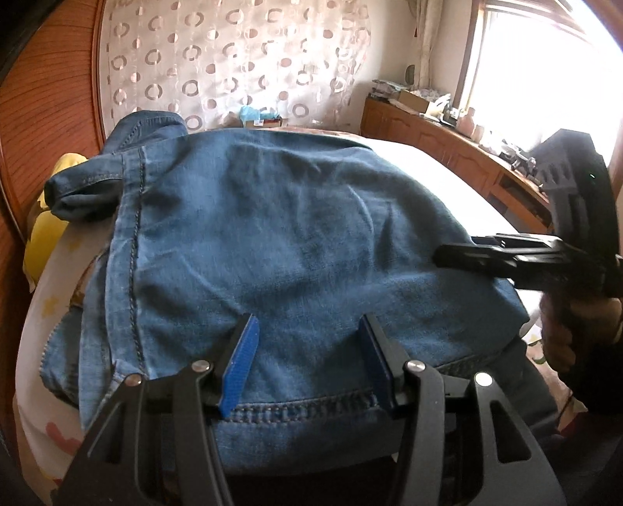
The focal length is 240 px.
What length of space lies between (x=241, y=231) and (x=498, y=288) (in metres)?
0.178

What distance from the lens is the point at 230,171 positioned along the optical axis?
16.6 centimetres

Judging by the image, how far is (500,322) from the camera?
4.35 inches

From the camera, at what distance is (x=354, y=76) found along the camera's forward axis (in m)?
1.664

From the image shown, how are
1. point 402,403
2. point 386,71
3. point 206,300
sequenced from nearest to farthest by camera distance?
point 402,403
point 206,300
point 386,71

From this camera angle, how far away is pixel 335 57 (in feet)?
4.895

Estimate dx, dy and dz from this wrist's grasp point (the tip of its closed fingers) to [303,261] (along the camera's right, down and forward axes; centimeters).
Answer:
(-0.3, -3.3, 0.9)

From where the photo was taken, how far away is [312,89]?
168.9 centimetres

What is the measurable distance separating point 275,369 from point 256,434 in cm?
3.3

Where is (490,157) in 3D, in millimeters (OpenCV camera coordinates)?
(1028, -575, 977)

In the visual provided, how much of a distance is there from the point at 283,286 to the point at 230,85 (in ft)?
6.699

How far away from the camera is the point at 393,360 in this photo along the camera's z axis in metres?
0.078

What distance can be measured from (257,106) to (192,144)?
1.964 meters

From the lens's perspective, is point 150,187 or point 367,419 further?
point 150,187

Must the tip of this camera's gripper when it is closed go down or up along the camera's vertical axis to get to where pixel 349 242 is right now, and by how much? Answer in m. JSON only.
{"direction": "up", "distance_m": 0.045}

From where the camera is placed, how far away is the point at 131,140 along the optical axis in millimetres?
264

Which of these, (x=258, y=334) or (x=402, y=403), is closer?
(x=402, y=403)

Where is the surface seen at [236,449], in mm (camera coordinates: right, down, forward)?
(-29, 78, 71)

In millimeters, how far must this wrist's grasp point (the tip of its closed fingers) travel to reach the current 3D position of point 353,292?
30

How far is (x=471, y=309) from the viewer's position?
0.122 m

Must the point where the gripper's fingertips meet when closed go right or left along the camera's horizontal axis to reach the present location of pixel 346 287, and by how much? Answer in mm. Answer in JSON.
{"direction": "right", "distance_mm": 22}

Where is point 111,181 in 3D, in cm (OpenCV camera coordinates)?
(-20.0, -7.8, 17.1)

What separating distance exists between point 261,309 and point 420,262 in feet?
0.356

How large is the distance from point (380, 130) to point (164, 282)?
221.4 cm

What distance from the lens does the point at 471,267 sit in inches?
5.39

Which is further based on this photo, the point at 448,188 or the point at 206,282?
the point at 448,188

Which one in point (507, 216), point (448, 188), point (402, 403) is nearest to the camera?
point (402, 403)
